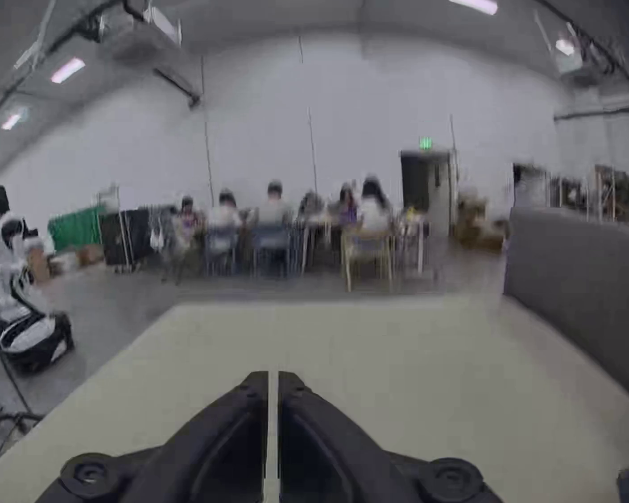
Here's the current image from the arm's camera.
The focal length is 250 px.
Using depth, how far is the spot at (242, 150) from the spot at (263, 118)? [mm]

942 mm

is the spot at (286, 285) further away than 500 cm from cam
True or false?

false

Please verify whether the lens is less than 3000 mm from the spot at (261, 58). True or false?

false

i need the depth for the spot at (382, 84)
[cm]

540.2 cm

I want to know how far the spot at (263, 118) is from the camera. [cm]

557.7 cm

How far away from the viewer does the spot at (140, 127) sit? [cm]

549.3 cm

